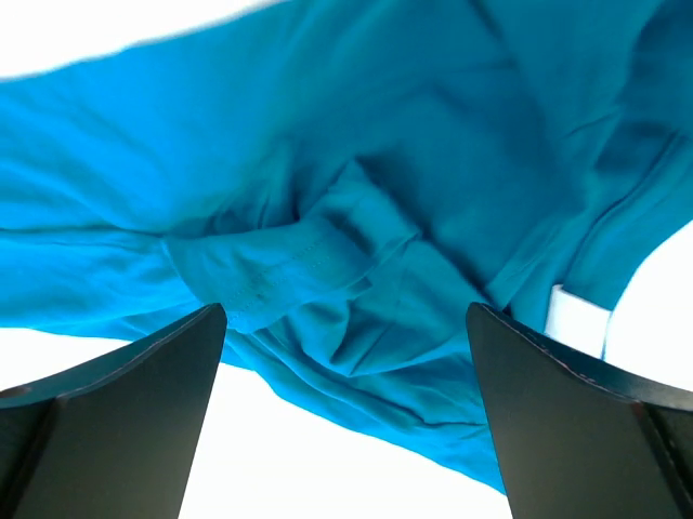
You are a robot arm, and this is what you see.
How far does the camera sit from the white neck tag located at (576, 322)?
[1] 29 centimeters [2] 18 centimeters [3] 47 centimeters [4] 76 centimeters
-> [2]
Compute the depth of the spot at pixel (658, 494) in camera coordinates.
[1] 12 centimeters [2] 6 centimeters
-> [2]
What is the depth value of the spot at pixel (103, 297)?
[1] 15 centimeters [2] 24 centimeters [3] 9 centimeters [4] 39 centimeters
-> [2]
